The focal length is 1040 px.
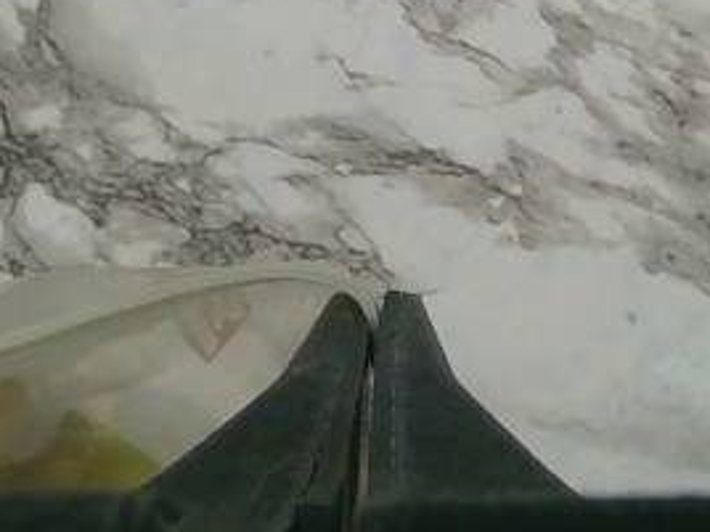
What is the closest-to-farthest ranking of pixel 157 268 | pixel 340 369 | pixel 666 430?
pixel 340 369
pixel 666 430
pixel 157 268

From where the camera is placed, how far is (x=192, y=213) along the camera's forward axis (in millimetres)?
393

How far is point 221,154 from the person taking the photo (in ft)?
1.319

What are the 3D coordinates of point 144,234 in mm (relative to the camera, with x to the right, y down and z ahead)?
(-77, -12, 390)

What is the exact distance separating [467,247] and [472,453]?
0.979ft

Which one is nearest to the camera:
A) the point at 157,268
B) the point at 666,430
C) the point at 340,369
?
the point at 340,369

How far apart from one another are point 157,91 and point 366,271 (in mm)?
113

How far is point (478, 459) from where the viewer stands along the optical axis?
0.288ft

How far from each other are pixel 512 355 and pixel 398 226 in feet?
0.211

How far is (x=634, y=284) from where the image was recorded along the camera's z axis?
0.378 meters

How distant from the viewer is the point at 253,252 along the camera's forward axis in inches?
15.20

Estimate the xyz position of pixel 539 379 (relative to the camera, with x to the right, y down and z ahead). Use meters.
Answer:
(0.065, 0.039, 0.365)

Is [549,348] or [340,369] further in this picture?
[549,348]

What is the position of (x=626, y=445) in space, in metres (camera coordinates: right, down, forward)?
(0.093, 0.061, 0.355)

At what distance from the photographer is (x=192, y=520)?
0.076 meters

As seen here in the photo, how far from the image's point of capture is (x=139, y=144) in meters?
0.404

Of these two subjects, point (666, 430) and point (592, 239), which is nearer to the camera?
point (666, 430)

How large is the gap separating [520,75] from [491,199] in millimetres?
58

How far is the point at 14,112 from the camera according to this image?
0.411 metres

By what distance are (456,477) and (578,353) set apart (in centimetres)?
29.3

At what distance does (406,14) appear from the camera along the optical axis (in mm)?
426

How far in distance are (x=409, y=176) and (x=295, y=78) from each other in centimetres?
6.3

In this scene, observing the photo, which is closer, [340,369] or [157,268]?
[340,369]
